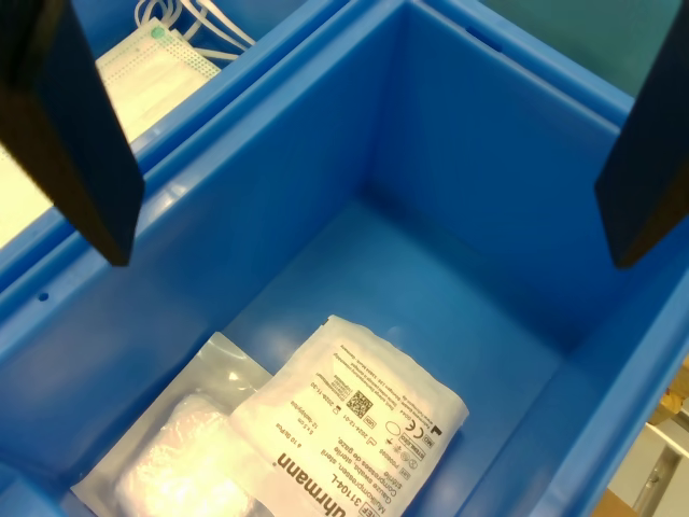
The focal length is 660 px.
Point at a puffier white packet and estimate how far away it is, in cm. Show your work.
Pixel: (346, 433)
Opposite edges: (272, 379), (414, 494)
Size in pixels = √((414 − 272)² + (494 − 379)²) = 183 px
True size ≈ 7.3 cm
Distance from the camera = focal length × true size ÷ size in pixels = 660 × 7.3 ÷ 183 = 26.3 cm
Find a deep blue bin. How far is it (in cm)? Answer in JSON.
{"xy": [395, 183], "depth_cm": 33.8}
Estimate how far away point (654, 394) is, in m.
0.188
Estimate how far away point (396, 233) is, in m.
0.345
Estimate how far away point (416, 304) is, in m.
0.327
